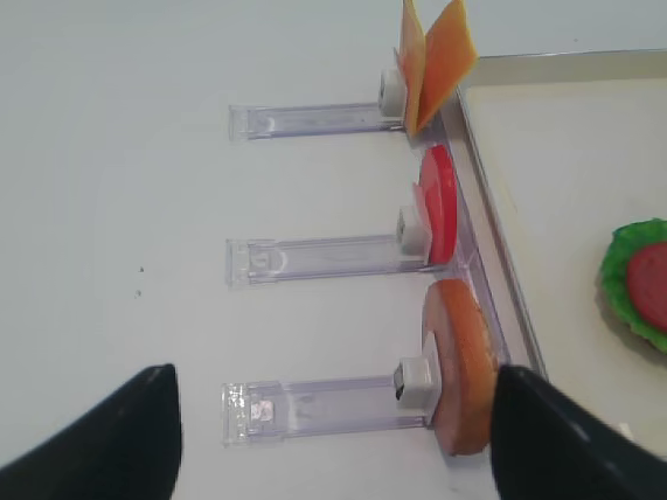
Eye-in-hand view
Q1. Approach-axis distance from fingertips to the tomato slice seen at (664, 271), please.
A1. approx. 0.246 metres

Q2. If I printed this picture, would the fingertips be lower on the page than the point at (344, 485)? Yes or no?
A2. no

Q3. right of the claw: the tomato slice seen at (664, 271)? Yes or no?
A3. yes

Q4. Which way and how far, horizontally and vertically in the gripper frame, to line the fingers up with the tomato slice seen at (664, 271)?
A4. 0.220 metres to the right; 0.079 metres down

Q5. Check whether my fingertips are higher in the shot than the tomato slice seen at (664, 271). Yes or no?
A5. no

